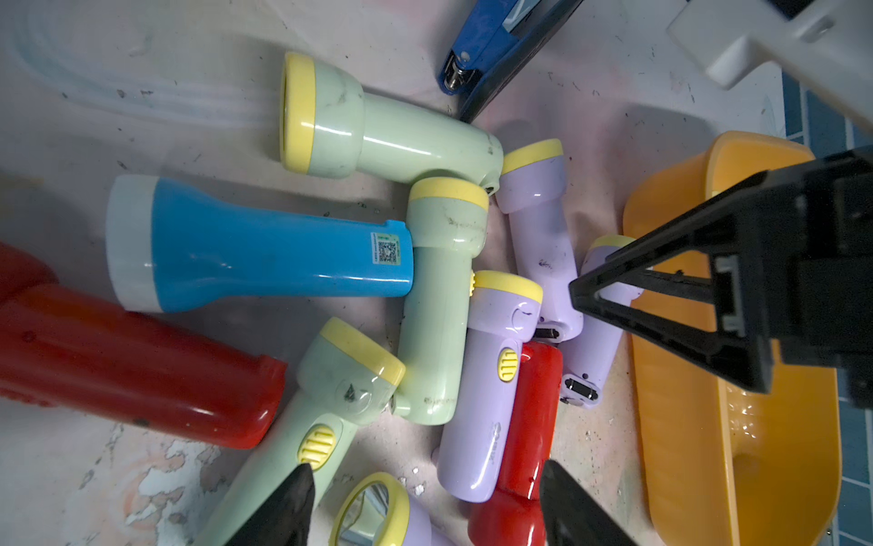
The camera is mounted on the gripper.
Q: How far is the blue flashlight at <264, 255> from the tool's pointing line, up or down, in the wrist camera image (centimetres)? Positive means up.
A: +4.4
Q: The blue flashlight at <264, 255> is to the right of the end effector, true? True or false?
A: false
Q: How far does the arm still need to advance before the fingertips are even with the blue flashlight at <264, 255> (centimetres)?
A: 5.5
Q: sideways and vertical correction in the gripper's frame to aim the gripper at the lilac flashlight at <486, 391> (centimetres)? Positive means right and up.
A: (+3.3, -3.6)
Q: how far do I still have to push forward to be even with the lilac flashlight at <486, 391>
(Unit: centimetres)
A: 6.6
